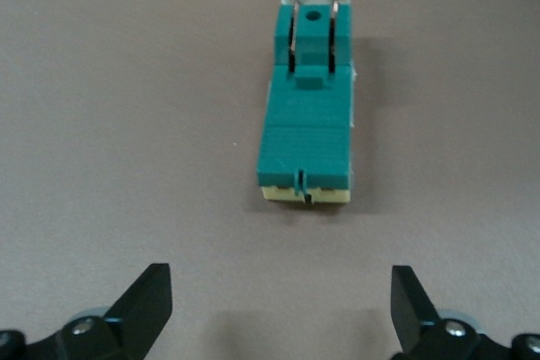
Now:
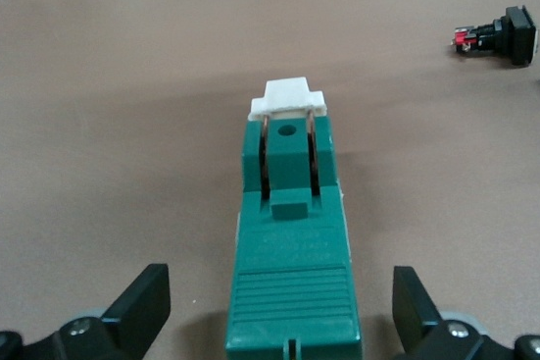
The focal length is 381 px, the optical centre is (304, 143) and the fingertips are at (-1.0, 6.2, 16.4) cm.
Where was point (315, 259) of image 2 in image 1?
[324, 120]
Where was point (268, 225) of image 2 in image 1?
[291, 92]
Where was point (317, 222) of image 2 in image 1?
[329, 93]
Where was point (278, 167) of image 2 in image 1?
[303, 47]
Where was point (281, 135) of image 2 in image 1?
[308, 20]
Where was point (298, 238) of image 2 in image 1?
[313, 104]
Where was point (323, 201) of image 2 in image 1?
[337, 77]
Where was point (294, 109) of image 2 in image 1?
out of view
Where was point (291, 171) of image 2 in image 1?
[313, 51]
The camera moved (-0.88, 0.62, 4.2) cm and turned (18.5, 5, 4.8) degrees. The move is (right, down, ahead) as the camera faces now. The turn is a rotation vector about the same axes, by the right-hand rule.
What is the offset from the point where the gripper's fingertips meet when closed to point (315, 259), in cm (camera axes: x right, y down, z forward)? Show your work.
Same point in image 1: (324, 120)
Lens distortion: small
Without the rotation = (324, 120) rotated by (-18.5, -5, -4.8) degrees = (294, 245)
Disparity in x = 294 - 315 = -21 px
Pixels from centre = 294 - 304 = -10 px
Depth = (focal length × move right - pixels from centre × move ahead) / disparity = (381 × (-0.88) - (-10) × 4.2) / (-21) = (-335.28 - (-42)) / (-21) = -293.28 / (-21) = 14.0 cm
Right of the camera = (x - centre x) × depth / focal length = (315 - 304) × 14.0 / 381 = 0.4 cm
Down from the camera = (y - centre y) × depth / focal length = (259 - 143) × 14.0 / 381 = 4.3 cm
Offset = (right, down, depth) - fingertips = (0.4, 4.3, 14.0) - (-1.0, 6.2, 16.4) = (1.4, -1.9, -2.4) cm
Is that point where the fingertips would close? no
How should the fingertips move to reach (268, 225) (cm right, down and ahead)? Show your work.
Same point in image 1: (291, 92)
Lens distortion: small
Without the rotation = (291, 92) rotated by (-18.5, -5, -4.8) degrees = (258, 219)
Disparity in x = 258 - 268 = -10 px
Pixels from centre = 258 - 304 = -46 px
Depth = (focal length × move right - pixels from centre × move ahead) / disparity = (381 × (-0.88) - (-46) × 4.2) / (-10) = (-335.28 - (-193.2)) / (-10) = -142.08 / (-10) = 14.2 cm
Right of the camera = (x - centre x) × depth / focal length = (268 - 304) × 14.2 / 381 = -1.3 cm
Down from the camera = (y - centre y) × depth / focal length = (225 - 143) × 14.2 / 381 = 3.1 cm
Offset = (right, down, depth) - fingertips = (-1.3, 3.1, 14.2) - (-1.0, 6.2, 16.4) = (-0.3, -3.1, -2.2) cm
Is that point where the fingertips would close? no
